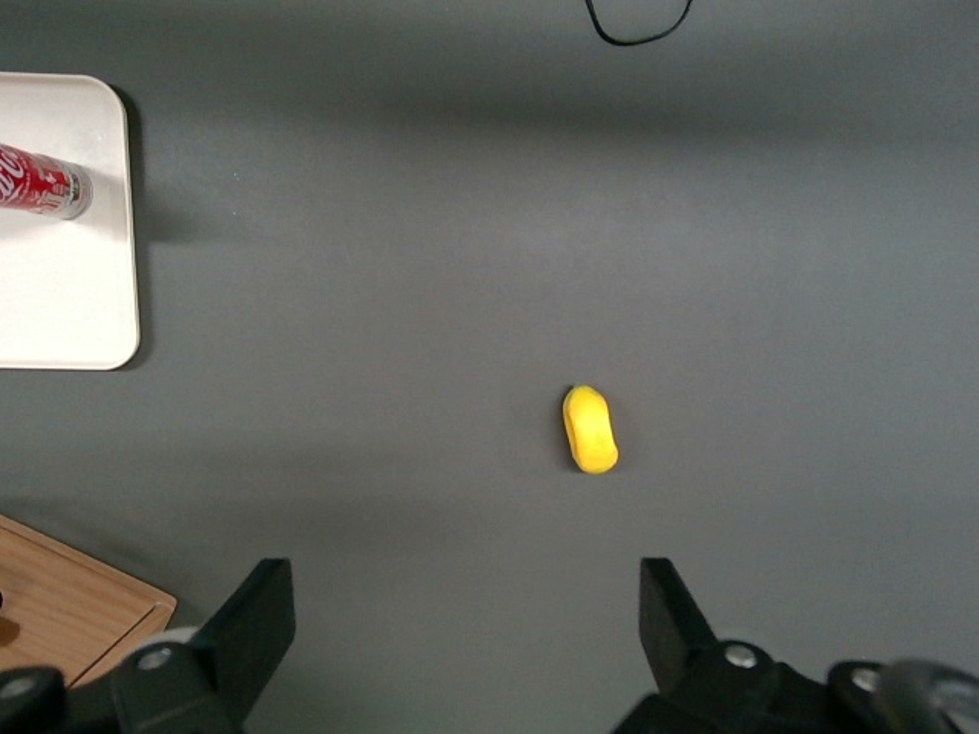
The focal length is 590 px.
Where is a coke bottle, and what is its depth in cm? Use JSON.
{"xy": [43, 182], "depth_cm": 48.2}
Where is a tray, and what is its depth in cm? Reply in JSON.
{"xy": [68, 291], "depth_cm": 55.8}
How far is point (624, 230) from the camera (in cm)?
57.2
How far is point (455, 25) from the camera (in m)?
0.541
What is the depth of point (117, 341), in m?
0.565
